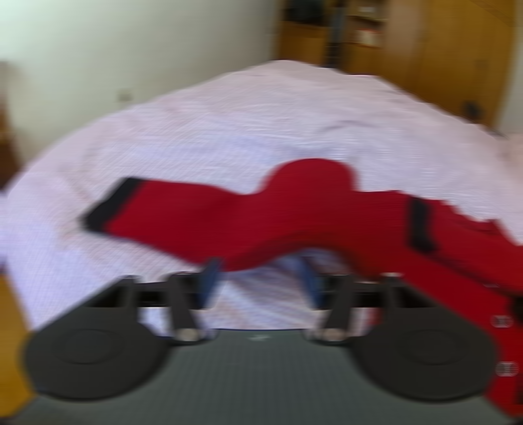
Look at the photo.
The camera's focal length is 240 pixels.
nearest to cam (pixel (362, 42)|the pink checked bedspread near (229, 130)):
The pink checked bedspread near (229, 130).
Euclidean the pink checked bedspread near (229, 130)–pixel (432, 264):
0.37 m.
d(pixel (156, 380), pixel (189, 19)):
2.09 m.
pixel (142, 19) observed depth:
1.08 m.
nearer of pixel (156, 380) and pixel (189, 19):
Pixel (156, 380).
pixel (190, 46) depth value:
1.57 m.
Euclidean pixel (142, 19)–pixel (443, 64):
2.64 m.
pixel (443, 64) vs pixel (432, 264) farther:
Pixel (443, 64).
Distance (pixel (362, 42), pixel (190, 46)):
1.78 m.
